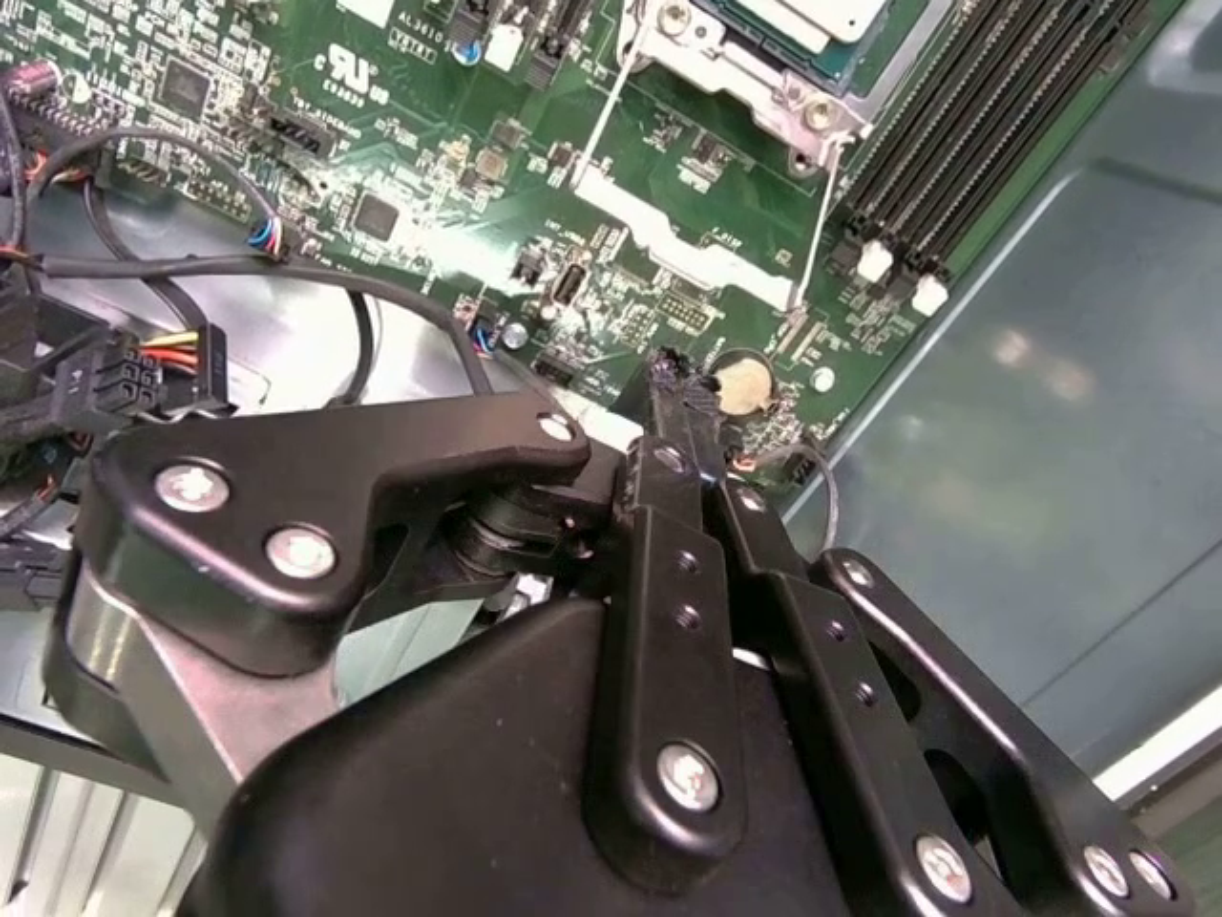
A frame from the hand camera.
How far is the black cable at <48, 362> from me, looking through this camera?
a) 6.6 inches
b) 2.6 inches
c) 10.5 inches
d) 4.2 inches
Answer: a
